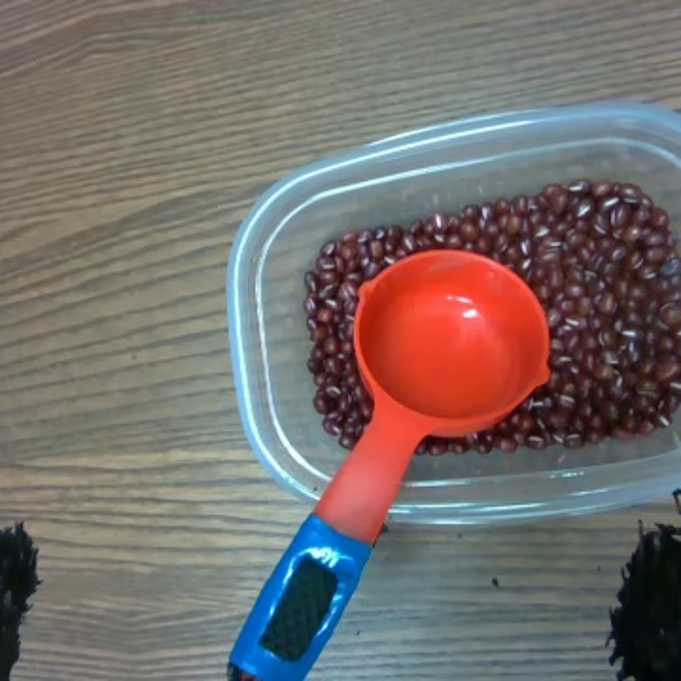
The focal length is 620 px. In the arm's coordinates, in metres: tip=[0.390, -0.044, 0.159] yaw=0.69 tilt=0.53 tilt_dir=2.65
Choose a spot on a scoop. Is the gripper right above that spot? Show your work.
Scoop: at (449, 314)
Spot straight below the gripper: (402, 470)
Gap right in the picture ≈ 0.013 m
Gap up in the picture ≈ 0.050 m
Picture right, in the arm's axes = (cos(yaw), sin(yaw)) = (cos(0.69), sin(0.69)) = (0.771, 0.637)
Picture up, in the arm's axes = (-sin(yaw), cos(yaw)) = (-0.637, 0.771)
Move = gap right · picture right + gap up · picture up = 0.013 · (0.771, 0.637) + 0.050 · (-0.637, 0.771) = (-0.022, 0.047) m
Goal = tip + move = (0.390, -0.044) + (-0.022, 0.047) = (0.368, 0.003) m
Length of the move = √((-0.022)² + 0.047²) = 0.052 m
Lined up (within 0.02 m)? 0.052 ≥ 0.02, so no
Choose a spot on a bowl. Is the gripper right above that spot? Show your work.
Bowl: at (466, 161)
Spot straight below the gripper: (402, 470)
Gap right in the picture ≈ 0.020 m
Gap up in the picture ≈ 0.096 m
Picture right, in the arm's axes = (cos(yaw), sin(yaw)) = (cos(0.69), sin(0.69)) = (0.771, 0.637)
Picture up, in the arm's axes = (-sin(yaw), cos(yaw)) = (-0.637, 0.771)
Move = gap right · picture right + gap up · picture up = 0.020 · (0.771, 0.637) + 0.096 · (-0.637, 0.771) = (-0.046, 0.087) m
Goal = tip + move = (0.390, -0.044) + (-0.046, 0.087) = (0.344, 0.043) m
Length of the move = √((-0.046)² + 0.087²) = 0.098 m
Lined up (within 0.02 m)? 0.098 ≥ 0.02, so no
